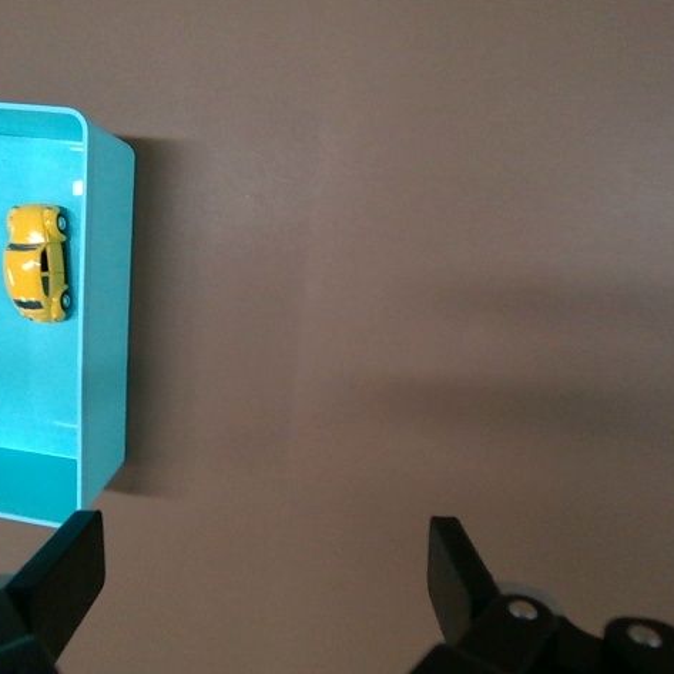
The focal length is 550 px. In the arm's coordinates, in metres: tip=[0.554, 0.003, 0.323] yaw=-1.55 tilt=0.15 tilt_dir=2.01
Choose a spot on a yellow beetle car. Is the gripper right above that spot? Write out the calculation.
Yellow beetle car: pixel (33, 254)
Where the gripper would land: (341, 353)
Offset right in the picture: about -0.257 m
Offset up in the picture: about 0.091 m
Picture right, in the arm's axes = (cos(yaw), sin(yaw)) = (cos(-1.55), sin(-1.55)) = (0.021, -1.000)
Picture up, in the arm's axes = (-sin(yaw), cos(yaw)) = (1.000, 0.021)
Move = offset right * picture right + offset up * picture up = -0.257 * (0.021, -1.000) + 0.091 * (1.000, 0.021) = (0.086, 0.259) m
New position = tip + move = (0.554, 0.003) + (0.086, 0.259) = (0.640, 0.262) m
Length of the move = sqrt(0.086^2 + 0.259^2) = 0.273 m
Lined up (within 0.02 m)? 0.273 >= 0.02, so no
